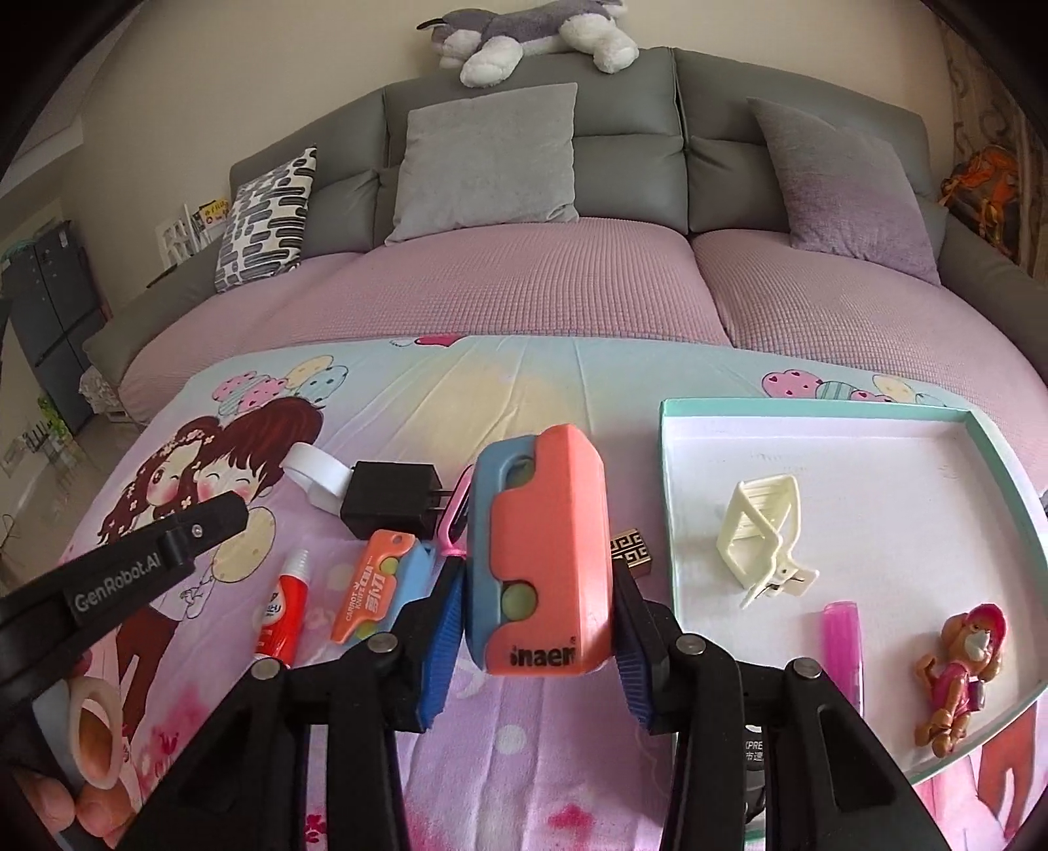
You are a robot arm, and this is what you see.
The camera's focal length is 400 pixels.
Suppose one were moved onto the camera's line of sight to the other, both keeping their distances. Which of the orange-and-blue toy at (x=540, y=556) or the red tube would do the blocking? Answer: The orange-and-blue toy
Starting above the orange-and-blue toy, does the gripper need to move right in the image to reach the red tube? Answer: No
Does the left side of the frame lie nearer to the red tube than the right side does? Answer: Yes
